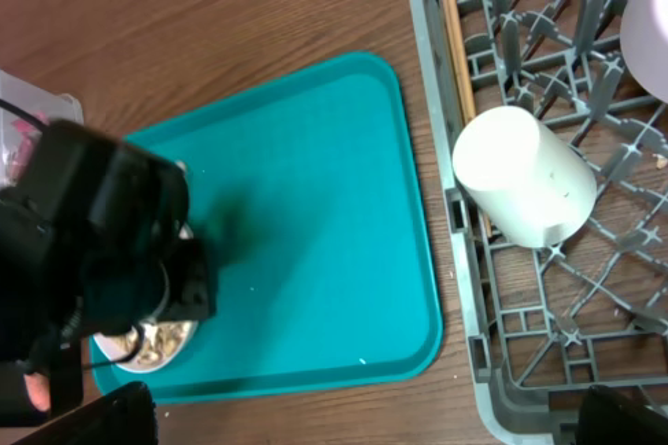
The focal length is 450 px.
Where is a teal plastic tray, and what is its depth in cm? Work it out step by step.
Position in the image: (306, 213)
Edges: (232, 97), (274, 393)
Size in pixels = sqrt((274 - 232)^2 + (393 - 97)^2) = 299 px
Physical size ≈ 30.3 cm
Distance from the camera = focal length * physical size / size in pixels = 450 * 30.3 / 299 = 45.6 cm
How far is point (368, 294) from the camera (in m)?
0.41
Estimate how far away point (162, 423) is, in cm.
48.6
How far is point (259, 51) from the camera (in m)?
0.47
